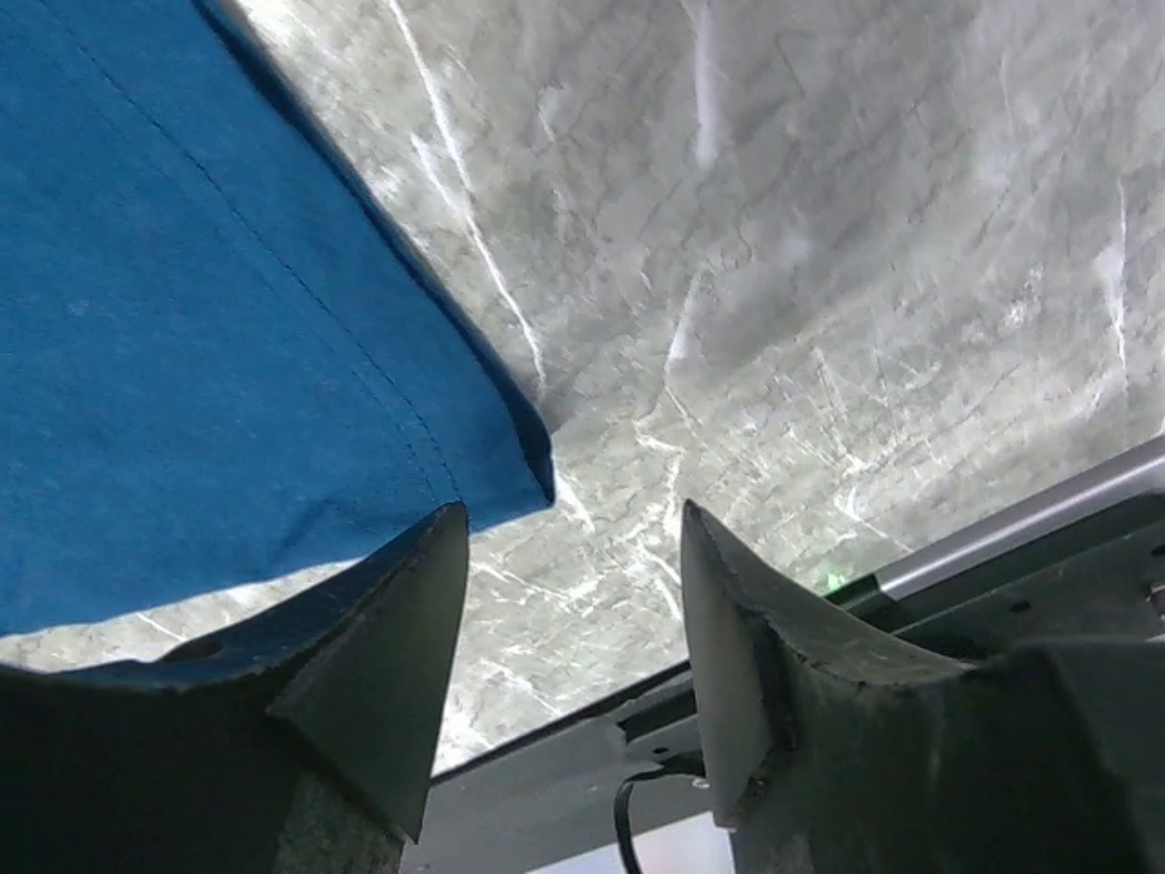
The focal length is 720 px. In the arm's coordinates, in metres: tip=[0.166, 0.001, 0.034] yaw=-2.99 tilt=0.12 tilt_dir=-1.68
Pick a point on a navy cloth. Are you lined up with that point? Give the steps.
Navy cloth: pixel (244, 390)
Where the gripper would land: (572, 427)
Gap right in the image ≈ -0.071 m
Gap up in the image ≈ 0.016 m
Image right, in the arm's axes = (cos(yaw), sin(yaw)) = (cos(-2.99), sin(-2.99)) = (-0.989, -0.151)
Image up, in the arm's axes = (-sin(yaw), cos(yaw)) = (0.151, -0.989)
Move = gap right × image right + gap up × image up = -0.071 × (-0.989, -0.151) + 0.016 × (0.151, -0.989) = (0.073, -0.005) m
Goal = tip + move = (0.166, 0.001) + (0.073, -0.005) = (0.239, -0.004) m
Length of the move = √(0.073² + (-0.005)²) = 0.073 m
Lined up (within 0.02 m)? 0.073 ≥ 0.02, so no
